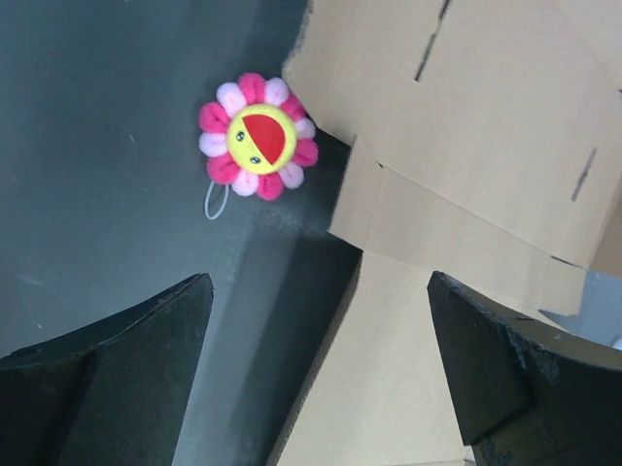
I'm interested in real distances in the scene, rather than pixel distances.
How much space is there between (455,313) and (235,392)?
197 mm

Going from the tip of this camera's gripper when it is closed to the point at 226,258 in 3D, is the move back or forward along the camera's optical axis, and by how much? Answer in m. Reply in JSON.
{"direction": "forward", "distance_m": 0.091}

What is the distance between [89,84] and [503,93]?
304 mm

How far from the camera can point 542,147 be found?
0.35 metres

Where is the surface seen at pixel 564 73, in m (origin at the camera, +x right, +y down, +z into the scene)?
(0.229, -0.148, 0.346)

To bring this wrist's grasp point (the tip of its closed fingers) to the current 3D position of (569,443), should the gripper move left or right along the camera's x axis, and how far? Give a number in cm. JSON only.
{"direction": "right", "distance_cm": 4.4}

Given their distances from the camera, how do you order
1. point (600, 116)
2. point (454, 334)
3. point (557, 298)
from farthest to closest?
point (557, 298) > point (600, 116) > point (454, 334)

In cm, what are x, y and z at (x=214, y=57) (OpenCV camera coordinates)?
(-5.7, -9.9, 21.2)

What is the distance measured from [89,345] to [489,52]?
1.097 ft

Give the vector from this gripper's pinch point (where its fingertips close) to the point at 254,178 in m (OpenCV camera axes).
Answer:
(-0.038, -0.052, 0.076)

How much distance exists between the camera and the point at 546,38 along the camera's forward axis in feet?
1.07

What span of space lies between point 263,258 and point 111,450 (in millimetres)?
174

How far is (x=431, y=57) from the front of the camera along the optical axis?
10.36 inches

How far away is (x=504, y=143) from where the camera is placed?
331 mm

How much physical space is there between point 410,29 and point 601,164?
29.4 centimetres

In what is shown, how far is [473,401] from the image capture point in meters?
0.11

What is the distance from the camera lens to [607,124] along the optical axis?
1.289 feet

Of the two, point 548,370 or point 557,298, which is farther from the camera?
point 557,298

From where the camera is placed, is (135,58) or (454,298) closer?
(454,298)

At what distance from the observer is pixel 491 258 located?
0.36 metres

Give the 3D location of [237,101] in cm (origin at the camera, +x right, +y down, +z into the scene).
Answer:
(-4.3, -7.2, 20.7)

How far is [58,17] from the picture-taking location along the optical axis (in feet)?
0.58

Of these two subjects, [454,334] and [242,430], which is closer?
[454,334]

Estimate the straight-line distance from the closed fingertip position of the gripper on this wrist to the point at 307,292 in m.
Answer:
0.13

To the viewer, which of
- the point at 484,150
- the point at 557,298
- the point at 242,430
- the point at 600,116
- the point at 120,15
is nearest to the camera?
the point at 120,15

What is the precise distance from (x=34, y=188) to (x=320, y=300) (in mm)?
186

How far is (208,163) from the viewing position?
21.8 cm
